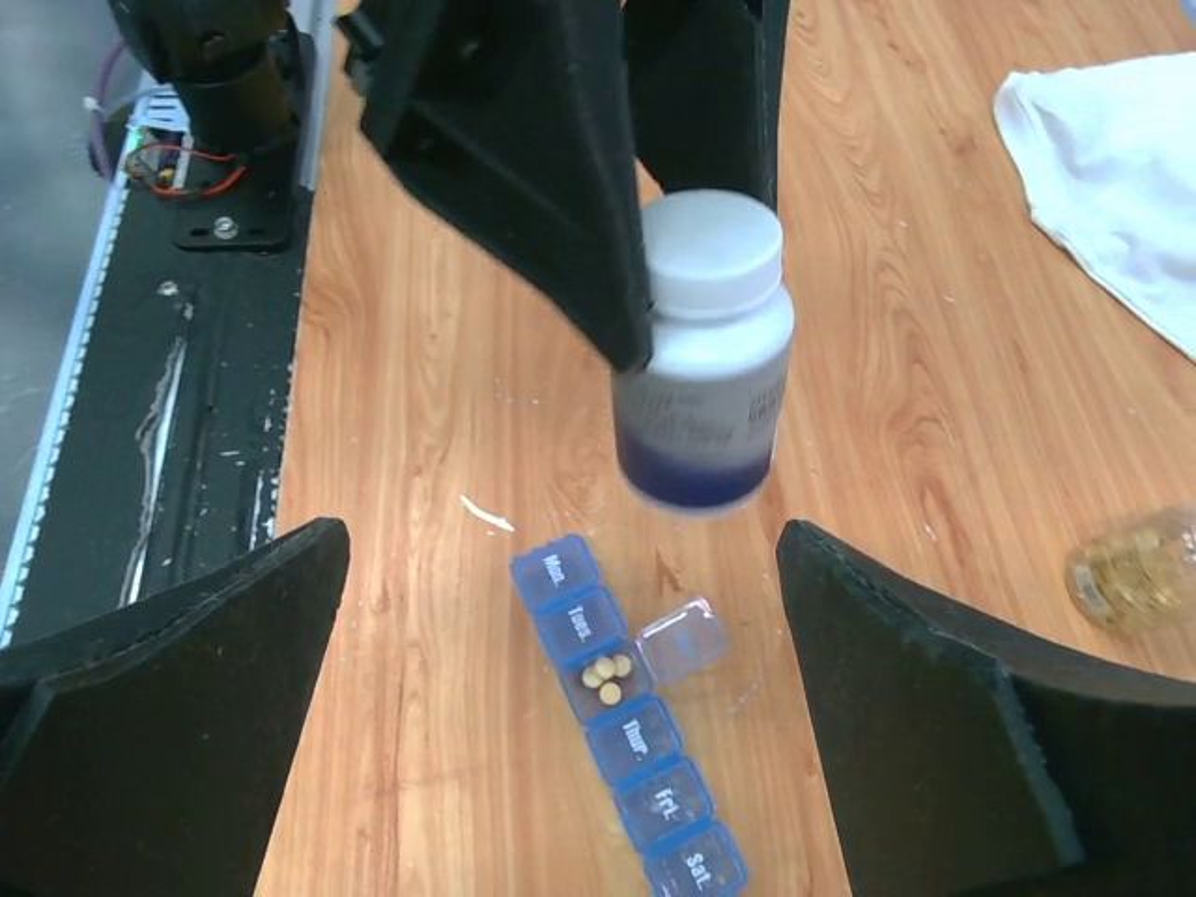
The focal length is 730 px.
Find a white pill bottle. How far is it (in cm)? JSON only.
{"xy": [696, 415], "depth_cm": 18.9}
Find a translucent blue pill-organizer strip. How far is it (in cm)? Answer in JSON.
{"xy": [612, 671], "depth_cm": 34.5}
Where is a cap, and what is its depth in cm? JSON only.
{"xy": [712, 242], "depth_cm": 17.2}
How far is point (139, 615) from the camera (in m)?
0.096
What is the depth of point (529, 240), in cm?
17.4
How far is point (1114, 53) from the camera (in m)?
0.588
